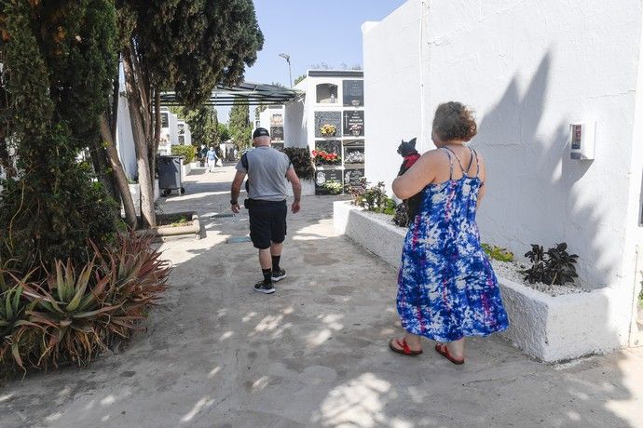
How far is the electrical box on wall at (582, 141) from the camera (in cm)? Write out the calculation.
Opposite edges: (583, 122), (582, 160)
Actual size ~ 25.8 cm
Size in pixels = sqrt((583 - 582)**2 + (160 - 122)**2) = 38 px
Focal length ~ 480 px
Distance from the camera = focal length * actual size / size in pixels = 480 * 25.8 / 38 = 325.9 cm
